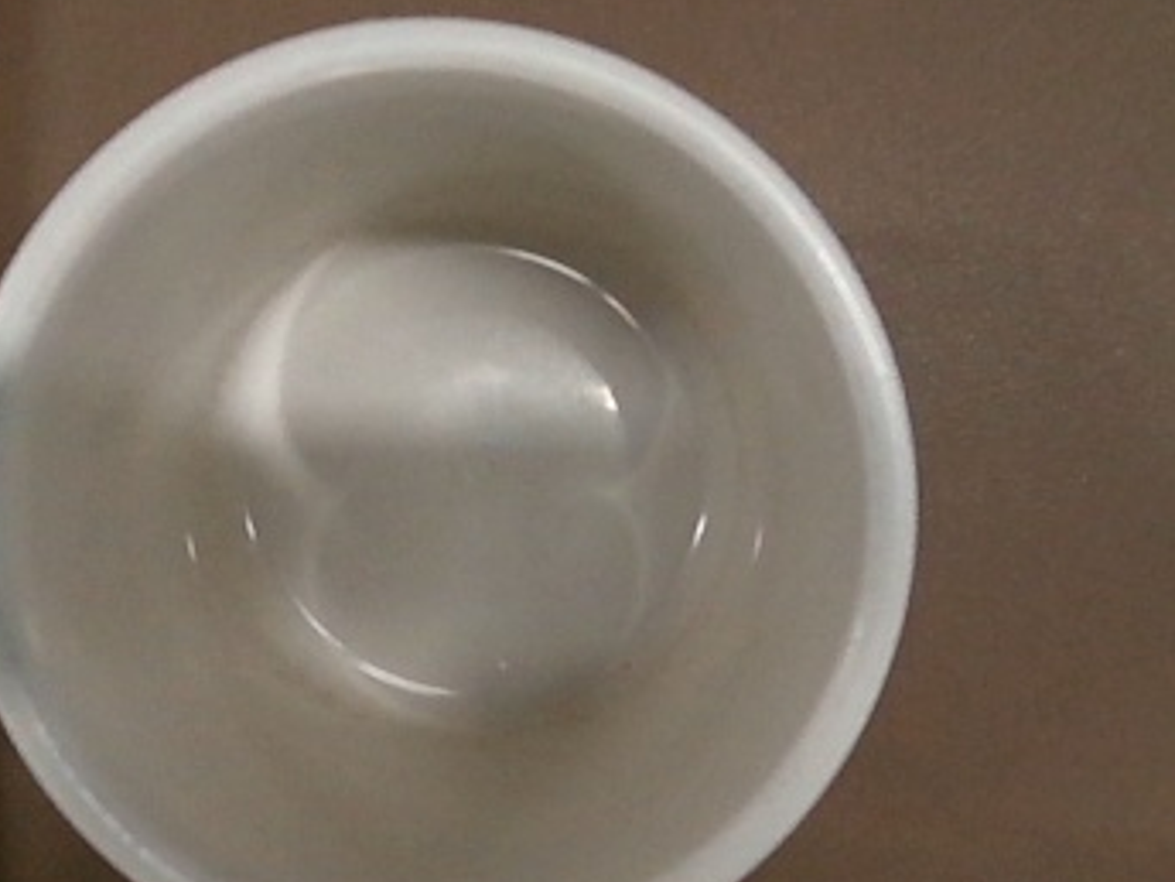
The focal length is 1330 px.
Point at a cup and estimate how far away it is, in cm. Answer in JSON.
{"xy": [435, 473], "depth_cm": 21.2}
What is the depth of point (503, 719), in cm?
21.6
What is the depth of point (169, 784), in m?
0.146
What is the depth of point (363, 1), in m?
0.209
